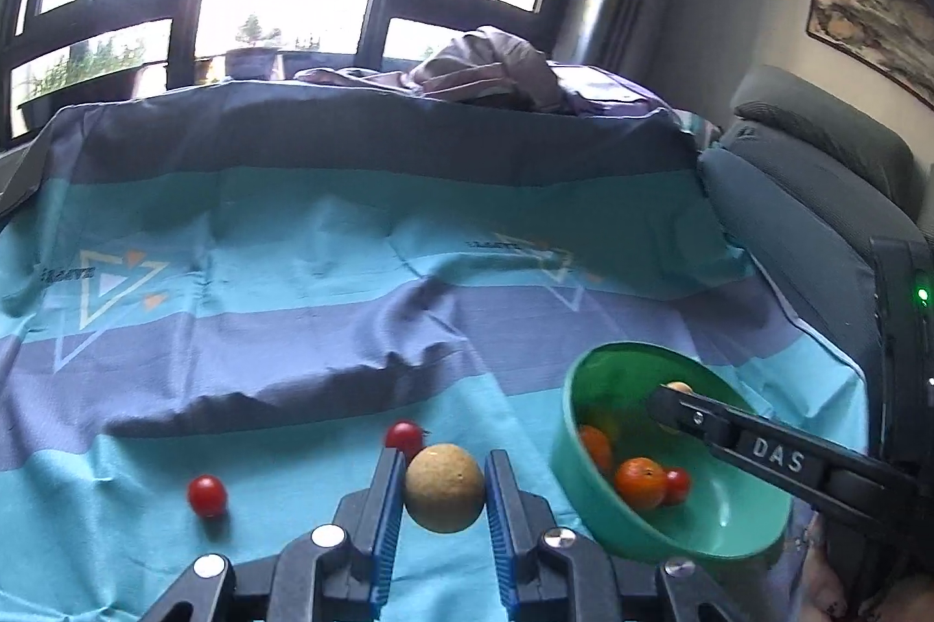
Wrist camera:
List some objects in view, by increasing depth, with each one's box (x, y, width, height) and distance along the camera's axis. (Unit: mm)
- red cherry tomato: [187, 475, 41, 43], 202 mm
- green plastic bowl: [552, 342, 239, 224], 261 mm
- red cherry tomato: [663, 467, 29, 39], 265 mm
- red cherry tomato: [384, 420, 41, 42], 271 mm
- crumpled grey cloth: [294, 26, 273, 87], 530 mm
- potted green plant: [225, 13, 57, 67], 863 mm

